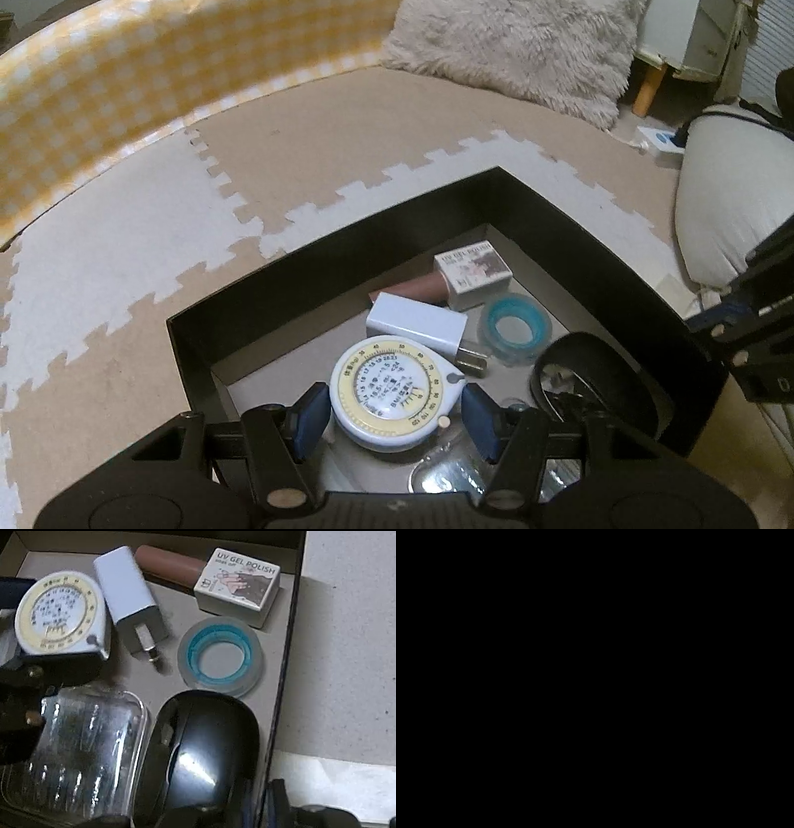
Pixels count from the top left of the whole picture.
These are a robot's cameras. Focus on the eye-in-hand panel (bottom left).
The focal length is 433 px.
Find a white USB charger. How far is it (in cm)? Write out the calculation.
Location: (131, 601)
Endpoints: (110, 616), (154, 597)
Size in pixels = sqrt((154 - 110)^2 + (616 - 597)^2) = 48 px
Real size: about 2.4 cm
Depth = focal length * real size / size in pixels = 433 * 2.4 / 48 = 21.7 cm
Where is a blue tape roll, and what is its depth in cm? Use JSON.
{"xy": [221, 656], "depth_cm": 23.2}
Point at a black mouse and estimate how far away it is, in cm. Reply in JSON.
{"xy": [204, 743], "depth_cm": 18.5}
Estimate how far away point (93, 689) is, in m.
0.217
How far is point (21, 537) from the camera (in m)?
0.246
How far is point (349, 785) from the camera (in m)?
0.206
